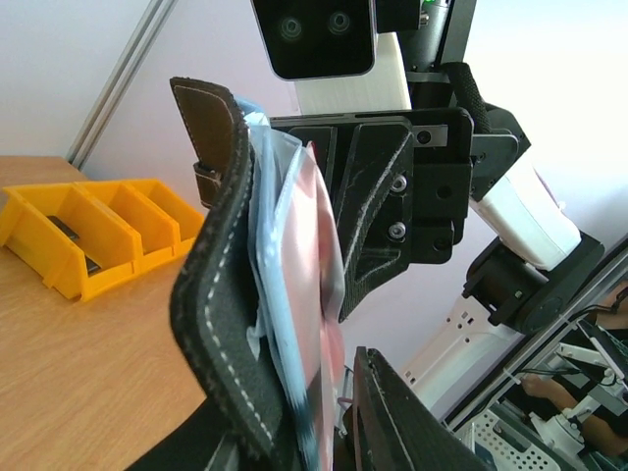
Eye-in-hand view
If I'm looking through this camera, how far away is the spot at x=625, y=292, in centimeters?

About 69.7 centimeters.

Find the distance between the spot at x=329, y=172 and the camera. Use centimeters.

About 15.0 centimeters.

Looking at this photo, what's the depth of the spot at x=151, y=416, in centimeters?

About 45.9 centimeters.

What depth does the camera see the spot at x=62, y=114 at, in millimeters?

About 750 millimeters.

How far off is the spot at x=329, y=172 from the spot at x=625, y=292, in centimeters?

About 80.1 centimeters.

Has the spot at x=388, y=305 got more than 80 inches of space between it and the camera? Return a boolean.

False

